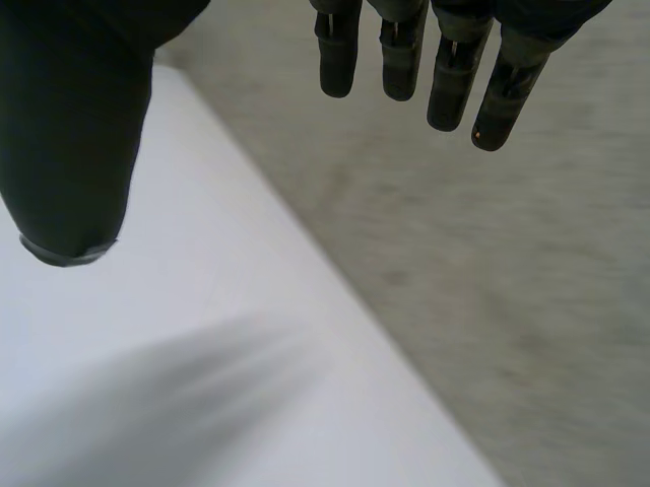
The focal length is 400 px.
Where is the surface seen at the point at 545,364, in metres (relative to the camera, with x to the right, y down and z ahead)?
(0.298, 0.166, 0.528)

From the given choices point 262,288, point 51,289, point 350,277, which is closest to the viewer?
point 51,289

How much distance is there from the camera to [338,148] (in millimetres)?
649

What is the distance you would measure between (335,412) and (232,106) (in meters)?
0.568

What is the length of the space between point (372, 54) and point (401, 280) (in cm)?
35.4

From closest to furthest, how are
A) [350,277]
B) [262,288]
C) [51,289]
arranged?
[51,289]
[262,288]
[350,277]

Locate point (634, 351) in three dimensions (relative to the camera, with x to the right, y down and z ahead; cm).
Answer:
(38.4, 13.7, 48.7)

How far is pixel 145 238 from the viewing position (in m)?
0.377

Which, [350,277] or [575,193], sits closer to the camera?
[575,193]

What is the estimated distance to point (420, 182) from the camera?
59.4 cm

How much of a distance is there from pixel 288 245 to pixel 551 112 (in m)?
0.400

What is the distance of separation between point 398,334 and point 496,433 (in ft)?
0.619

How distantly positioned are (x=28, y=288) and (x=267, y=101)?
0.530 m

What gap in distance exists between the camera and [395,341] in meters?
0.616

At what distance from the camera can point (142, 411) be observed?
0.261 metres

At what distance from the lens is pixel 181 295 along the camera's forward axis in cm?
35.8

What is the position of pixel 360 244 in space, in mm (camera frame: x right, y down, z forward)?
(61, 6, 637)

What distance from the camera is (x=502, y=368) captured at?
0.551 metres

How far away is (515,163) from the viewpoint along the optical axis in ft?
1.764

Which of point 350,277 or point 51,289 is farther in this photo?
point 350,277

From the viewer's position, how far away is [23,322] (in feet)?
0.813

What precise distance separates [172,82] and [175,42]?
135 mm

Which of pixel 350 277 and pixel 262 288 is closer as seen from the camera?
pixel 262 288
